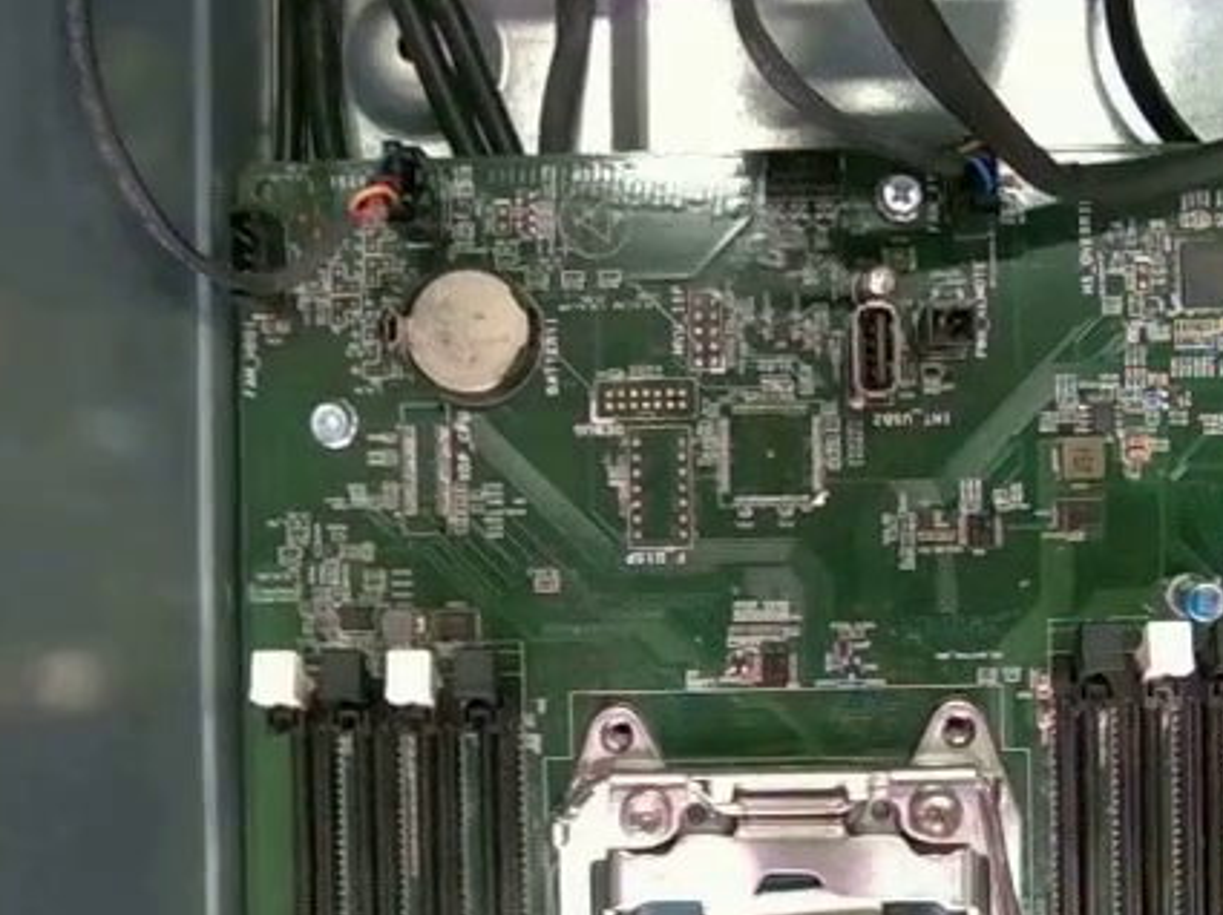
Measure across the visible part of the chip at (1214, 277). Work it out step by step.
Actual size ≈ 1.2 cm
Opposite edges: (1214, 237), (1214, 309)
Apparent size = 309 − 237 = 72 px
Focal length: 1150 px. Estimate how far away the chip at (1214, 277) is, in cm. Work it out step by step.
Distance from the camera = focal length × actual size ÷ apparent size = 1150 × 1.2 ÷ 72 = 19.2 cm
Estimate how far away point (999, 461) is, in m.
0.19
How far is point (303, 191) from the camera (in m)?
0.19
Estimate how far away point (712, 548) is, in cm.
18.9
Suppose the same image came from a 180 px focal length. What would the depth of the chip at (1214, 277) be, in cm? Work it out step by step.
Distance from the camera = focal length × actual size ÷ apparent size = 180 × 1.2 ÷ 72 = 3.0 cm
